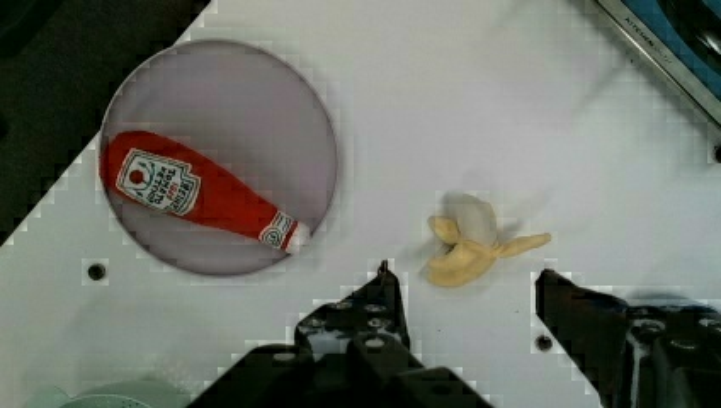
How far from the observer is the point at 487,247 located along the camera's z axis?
54.6 cm

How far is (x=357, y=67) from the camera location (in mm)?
560

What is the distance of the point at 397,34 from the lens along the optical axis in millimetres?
565

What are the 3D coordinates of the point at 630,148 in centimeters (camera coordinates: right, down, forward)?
(28.1, -5.3, 56.6)

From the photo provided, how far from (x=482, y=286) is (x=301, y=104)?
272 millimetres

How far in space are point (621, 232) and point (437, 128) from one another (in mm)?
226

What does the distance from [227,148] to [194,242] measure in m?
0.10

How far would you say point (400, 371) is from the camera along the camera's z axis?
3.81 inches

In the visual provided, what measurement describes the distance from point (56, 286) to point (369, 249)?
1.083ft

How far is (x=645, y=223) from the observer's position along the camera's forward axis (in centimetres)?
56.5

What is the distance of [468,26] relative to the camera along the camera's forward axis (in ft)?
1.86

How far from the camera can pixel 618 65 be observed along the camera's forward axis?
57.0 cm

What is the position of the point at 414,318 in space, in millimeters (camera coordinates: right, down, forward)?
(48, 128, 558)

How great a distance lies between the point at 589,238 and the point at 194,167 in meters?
0.42

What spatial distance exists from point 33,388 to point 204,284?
0.686 feet

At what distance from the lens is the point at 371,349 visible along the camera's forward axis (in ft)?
0.35

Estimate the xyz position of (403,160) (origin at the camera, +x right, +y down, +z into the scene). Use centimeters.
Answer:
(3.8, -4.0, 55.9)

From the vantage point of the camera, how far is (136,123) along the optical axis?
53.3 centimetres
